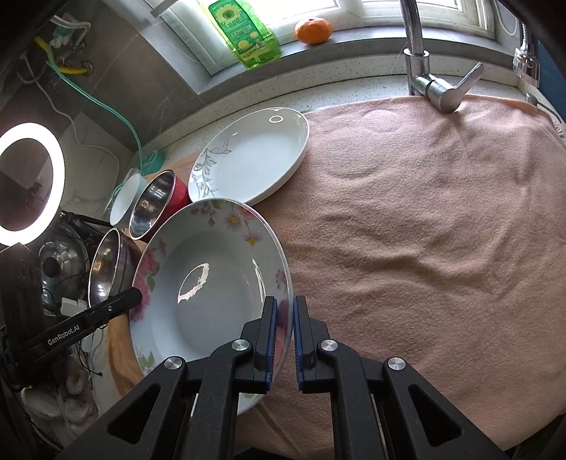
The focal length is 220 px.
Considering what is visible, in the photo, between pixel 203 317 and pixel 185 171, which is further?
pixel 185 171

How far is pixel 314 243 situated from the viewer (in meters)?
0.198

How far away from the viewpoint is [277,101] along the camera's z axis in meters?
0.387

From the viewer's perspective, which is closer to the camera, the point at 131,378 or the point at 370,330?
the point at 370,330

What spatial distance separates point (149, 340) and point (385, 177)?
0.922 feet

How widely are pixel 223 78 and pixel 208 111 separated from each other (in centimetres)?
9.1

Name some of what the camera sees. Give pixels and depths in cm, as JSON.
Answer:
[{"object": "speckled worktop", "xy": [353, 88], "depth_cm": 31.6}, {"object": "pink towel", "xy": [442, 230], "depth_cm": 15.3}]

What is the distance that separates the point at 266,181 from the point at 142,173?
1.451 ft

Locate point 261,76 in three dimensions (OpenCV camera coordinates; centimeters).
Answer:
(-4.9, -35.7, 35.9)

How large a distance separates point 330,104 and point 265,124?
0.134 m

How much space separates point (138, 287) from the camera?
0.185 meters

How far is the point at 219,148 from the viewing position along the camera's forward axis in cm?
30.8

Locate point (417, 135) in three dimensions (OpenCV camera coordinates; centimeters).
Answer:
(15.1, -12.5, 19.2)

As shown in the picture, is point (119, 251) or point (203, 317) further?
point (119, 251)

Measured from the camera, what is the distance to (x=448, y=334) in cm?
12.6

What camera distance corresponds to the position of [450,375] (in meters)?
0.112

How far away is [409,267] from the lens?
159 mm

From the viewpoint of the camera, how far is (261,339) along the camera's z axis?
0.083m
